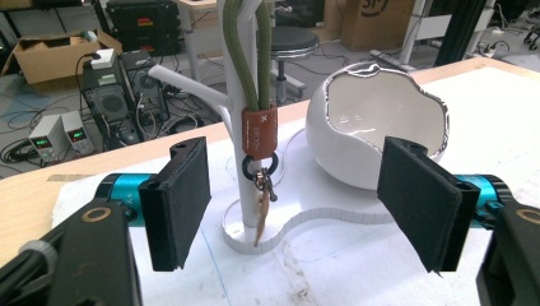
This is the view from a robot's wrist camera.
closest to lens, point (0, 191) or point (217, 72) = point (0, 191)
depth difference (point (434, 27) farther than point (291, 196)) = 183.8 cm
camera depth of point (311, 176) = 30.0 cm
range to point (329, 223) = 26.7 cm
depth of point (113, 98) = 123.4 cm
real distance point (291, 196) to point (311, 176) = 3.8 cm
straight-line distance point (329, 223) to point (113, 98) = 126.9 cm
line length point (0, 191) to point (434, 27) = 260.1 cm
